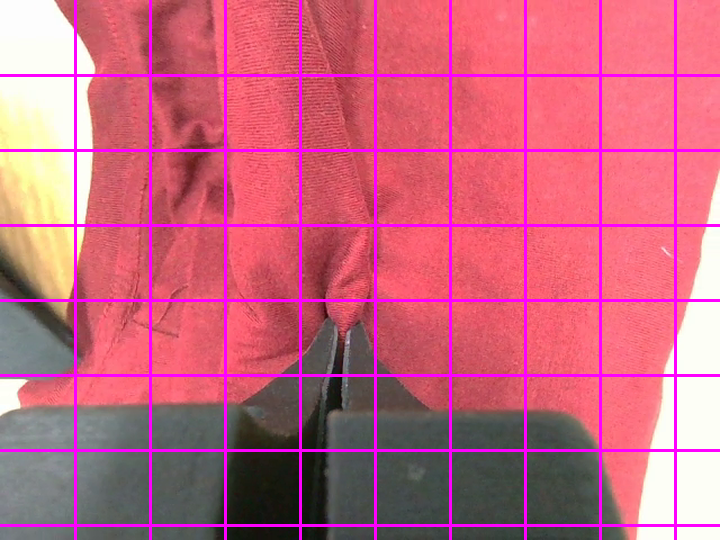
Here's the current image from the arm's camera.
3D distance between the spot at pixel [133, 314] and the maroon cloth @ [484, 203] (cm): 12.3
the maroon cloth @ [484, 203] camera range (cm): 14.6
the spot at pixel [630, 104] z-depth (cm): 13.9
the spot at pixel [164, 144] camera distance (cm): 13.9
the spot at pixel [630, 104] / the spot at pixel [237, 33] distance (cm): 12.3
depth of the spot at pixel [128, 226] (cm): 14.4
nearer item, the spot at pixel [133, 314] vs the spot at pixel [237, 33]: spot at pixel [237, 33]
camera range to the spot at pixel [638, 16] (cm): 13.4
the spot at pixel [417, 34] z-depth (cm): 13.8
